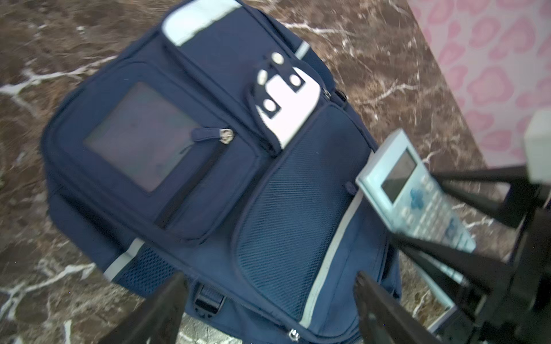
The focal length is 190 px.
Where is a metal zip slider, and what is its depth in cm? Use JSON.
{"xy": [201, 134], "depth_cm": 19.4}
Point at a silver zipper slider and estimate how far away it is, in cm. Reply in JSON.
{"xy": [293, 332], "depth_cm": 17.2}
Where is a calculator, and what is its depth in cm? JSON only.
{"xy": [406, 196], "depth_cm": 19.0}
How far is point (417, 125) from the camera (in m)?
0.443
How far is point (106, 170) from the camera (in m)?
0.171
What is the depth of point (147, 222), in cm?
16.4
